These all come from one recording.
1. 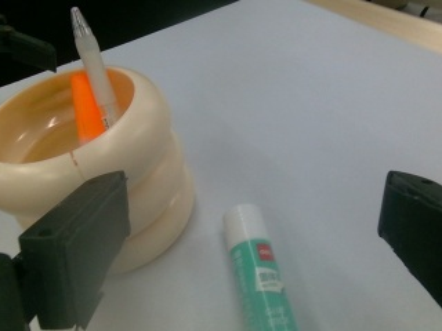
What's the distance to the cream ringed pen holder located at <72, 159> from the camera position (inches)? About 5.0 inches.
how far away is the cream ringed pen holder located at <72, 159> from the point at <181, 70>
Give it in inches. About 10.2 inches.
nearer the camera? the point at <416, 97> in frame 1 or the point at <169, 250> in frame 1 The point at <169, 250> in frame 1.
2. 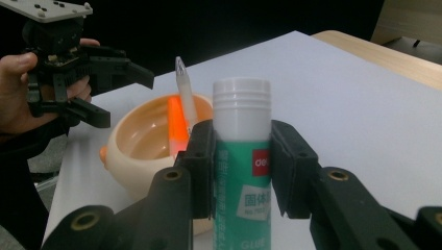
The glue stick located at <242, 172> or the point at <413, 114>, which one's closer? The glue stick located at <242, 172>.
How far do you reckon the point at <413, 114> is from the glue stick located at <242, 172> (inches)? About 11.5 inches.
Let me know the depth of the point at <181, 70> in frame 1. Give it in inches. About 14.1 inches.
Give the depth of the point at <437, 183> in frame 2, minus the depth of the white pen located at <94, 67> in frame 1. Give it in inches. 1.4 inches.
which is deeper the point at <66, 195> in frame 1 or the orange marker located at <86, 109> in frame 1 The orange marker located at <86, 109> in frame 1.
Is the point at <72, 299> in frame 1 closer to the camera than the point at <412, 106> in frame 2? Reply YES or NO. YES.
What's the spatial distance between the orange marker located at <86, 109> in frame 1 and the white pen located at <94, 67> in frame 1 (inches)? About 1.0 inches.
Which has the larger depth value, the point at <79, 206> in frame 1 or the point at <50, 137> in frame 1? The point at <50, 137> in frame 1.
